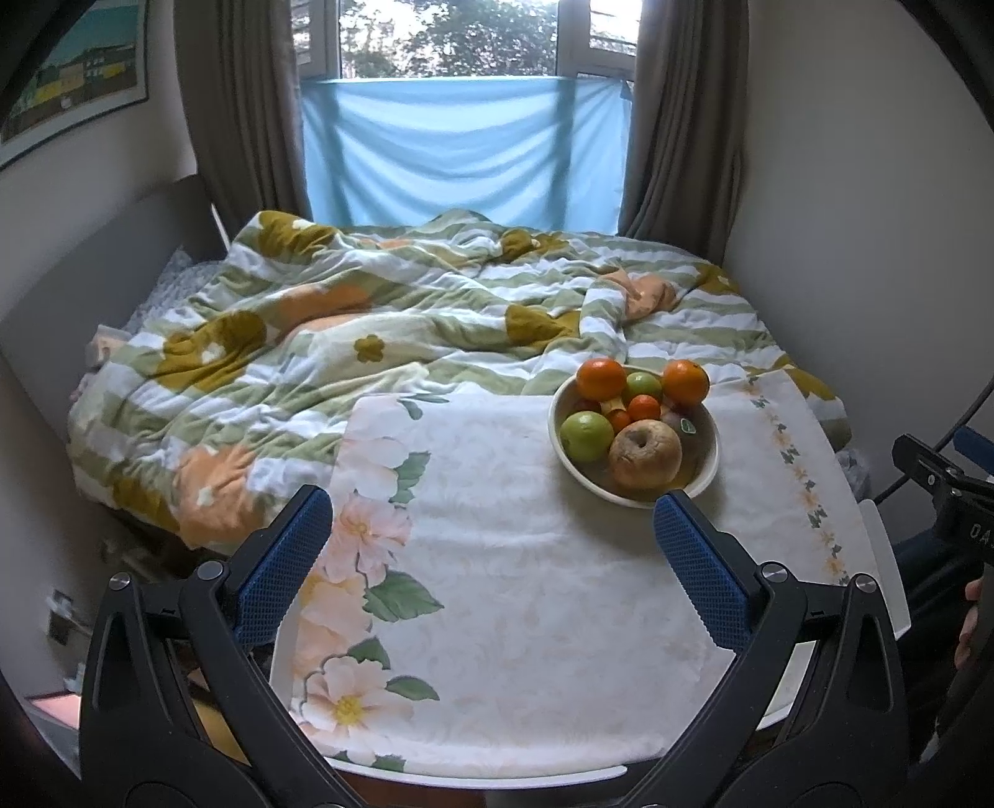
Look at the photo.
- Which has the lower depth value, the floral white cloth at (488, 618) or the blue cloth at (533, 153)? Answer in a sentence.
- Between the floral white cloth at (488, 618) and the blue cloth at (533, 153), the one closer to the camera is the floral white cloth.
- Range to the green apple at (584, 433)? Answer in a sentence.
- The camera depth at the green apple at (584, 433) is 36.3 centimeters.
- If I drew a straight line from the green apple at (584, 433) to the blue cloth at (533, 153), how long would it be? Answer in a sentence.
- Measured in 3D, the distance from the green apple at (584, 433) to the blue cloth at (533, 153) is 134.6 centimeters.
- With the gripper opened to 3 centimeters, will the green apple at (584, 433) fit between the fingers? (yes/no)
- No
